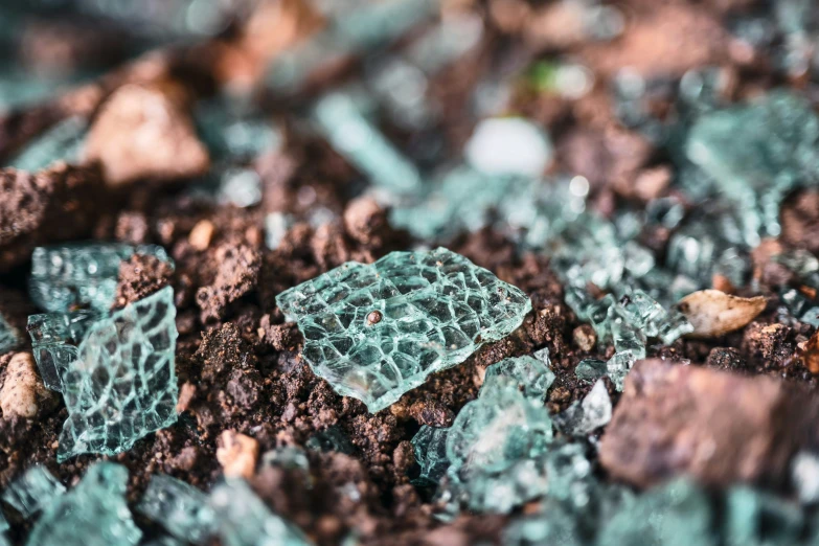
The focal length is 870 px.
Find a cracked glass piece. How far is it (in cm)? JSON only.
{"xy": [400, 321], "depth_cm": 19.0}
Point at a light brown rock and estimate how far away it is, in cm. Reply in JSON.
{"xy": [145, 137], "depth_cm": 24.4}
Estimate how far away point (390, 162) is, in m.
0.29
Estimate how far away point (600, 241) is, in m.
0.23
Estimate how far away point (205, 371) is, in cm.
19.1
